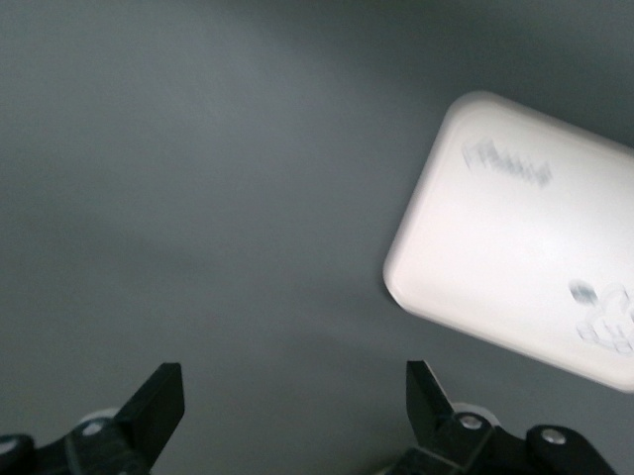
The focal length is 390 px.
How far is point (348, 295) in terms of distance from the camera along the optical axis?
0.414 metres

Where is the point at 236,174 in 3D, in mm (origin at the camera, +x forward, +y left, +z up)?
(400, 87, 70)

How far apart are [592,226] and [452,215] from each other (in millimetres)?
145

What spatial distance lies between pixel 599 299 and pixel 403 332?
209 millimetres

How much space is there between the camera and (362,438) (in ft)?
1.438

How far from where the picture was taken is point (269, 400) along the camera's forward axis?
0.436m

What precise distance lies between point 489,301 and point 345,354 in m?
0.166

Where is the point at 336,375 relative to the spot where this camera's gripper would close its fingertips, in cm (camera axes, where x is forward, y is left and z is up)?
(26.4, -2.8, -8.7)

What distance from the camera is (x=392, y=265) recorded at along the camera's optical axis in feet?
1.321

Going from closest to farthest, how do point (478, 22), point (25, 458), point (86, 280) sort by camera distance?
1. point (25, 458)
2. point (478, 22)
3. point (86, 280)

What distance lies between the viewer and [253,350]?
428 mm

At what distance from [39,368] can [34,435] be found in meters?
0.086

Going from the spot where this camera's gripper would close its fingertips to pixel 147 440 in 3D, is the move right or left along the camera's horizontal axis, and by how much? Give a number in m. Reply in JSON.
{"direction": "left", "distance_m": 0.045}

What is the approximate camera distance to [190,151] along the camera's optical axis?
1.309 ft

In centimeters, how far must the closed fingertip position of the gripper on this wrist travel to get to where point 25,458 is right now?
9.3

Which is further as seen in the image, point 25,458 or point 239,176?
point 239,176

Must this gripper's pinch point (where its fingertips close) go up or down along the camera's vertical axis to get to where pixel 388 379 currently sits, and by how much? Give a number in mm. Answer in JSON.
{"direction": "down", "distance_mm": 91}

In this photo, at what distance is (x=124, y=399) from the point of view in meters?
0.443

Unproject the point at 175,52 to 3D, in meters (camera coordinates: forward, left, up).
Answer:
(0.385, 0.146, 0.191)

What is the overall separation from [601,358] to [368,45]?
41.3 cm

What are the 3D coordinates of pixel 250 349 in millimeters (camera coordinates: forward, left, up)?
(428, 78, -121)

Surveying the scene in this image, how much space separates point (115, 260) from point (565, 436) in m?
0.433

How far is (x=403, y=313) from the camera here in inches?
16.35

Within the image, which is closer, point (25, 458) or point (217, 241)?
point (25, 458)

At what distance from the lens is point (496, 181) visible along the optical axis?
1.275 feet

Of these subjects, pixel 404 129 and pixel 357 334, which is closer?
pixel 404 129

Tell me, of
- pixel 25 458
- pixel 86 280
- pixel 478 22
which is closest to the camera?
pixel 25 458
